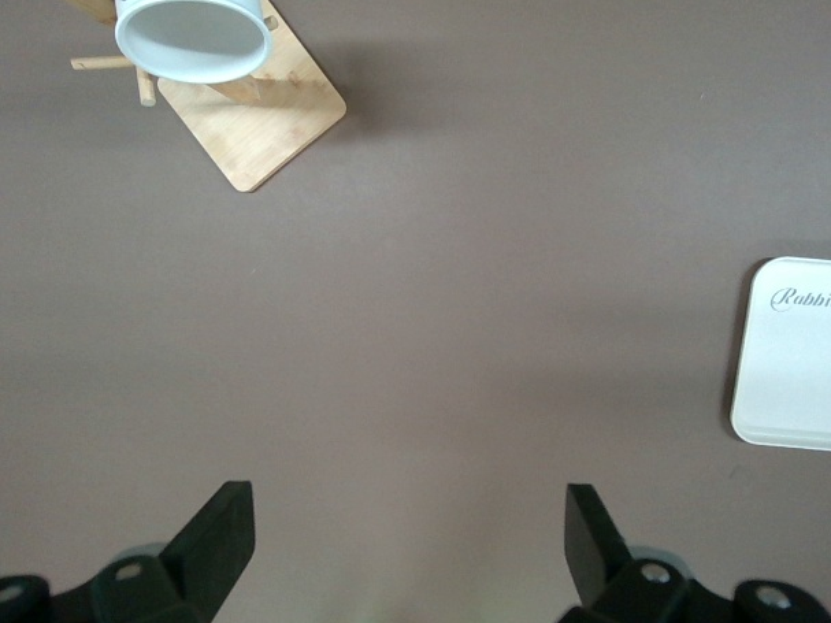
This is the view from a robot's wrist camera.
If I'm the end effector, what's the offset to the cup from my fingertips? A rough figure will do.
Left 0.16 m; up 0.24 m; forward 0.22 m
